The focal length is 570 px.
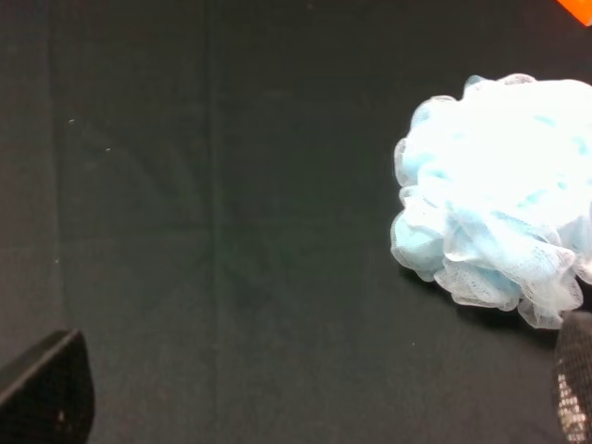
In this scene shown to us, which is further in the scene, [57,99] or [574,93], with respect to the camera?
[57,99]

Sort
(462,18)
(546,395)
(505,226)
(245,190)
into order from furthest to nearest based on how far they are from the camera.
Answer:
(462,18) > (245,190) > (546,395) > (505,226)

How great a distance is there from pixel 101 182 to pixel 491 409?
0.289m

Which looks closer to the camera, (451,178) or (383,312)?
(451,178)

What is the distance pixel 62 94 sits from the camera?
0.437 m

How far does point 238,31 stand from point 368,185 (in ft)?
0.600

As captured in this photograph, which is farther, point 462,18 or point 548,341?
point 462,18

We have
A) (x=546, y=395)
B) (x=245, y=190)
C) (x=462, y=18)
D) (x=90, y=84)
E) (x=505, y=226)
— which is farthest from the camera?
(x=462, y=18)

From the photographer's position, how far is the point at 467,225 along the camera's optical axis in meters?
0.305

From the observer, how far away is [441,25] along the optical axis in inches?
19.45

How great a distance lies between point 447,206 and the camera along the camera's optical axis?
310 millimetres

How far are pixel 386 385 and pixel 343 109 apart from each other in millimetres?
213

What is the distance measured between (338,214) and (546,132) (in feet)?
0.464

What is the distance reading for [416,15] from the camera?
499 mm

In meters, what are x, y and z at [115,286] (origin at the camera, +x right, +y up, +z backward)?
(-0.113, -0.040, -0.358)

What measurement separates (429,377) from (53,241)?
251mm

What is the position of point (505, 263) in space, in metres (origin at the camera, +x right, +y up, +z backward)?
(0.110, -0.022, -0.300)

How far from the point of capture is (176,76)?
45.2 cm

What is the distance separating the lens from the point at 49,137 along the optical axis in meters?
0.415

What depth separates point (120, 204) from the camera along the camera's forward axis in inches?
15.32

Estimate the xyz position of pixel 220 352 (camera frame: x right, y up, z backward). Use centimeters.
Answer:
(-4.5, -7.8, -33.9)

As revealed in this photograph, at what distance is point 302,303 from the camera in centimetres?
35.7

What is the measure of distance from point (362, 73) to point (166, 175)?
0.179m
